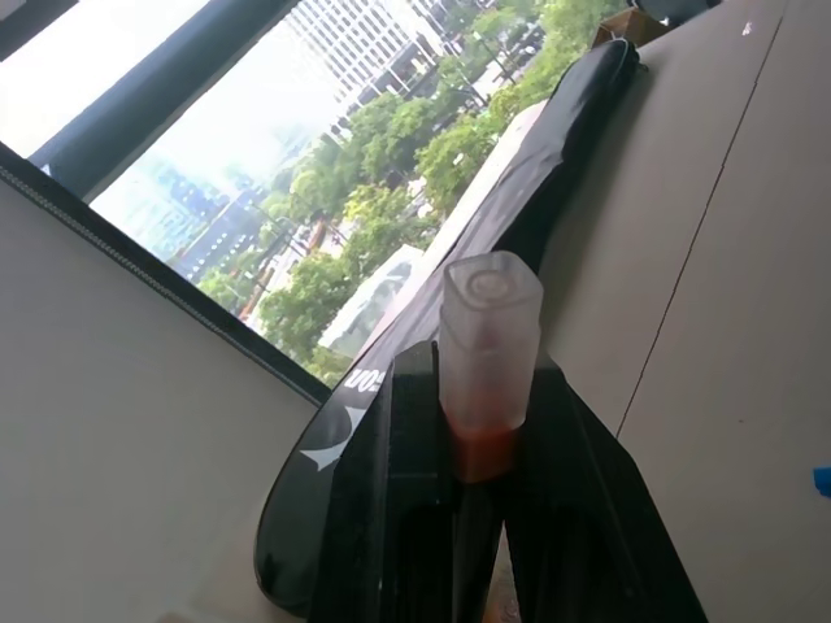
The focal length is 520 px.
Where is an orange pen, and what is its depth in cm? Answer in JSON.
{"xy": [487, 370], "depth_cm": 6.3}
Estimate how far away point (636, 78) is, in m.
0.534
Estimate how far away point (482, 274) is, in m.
0.065
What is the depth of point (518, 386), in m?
0.064
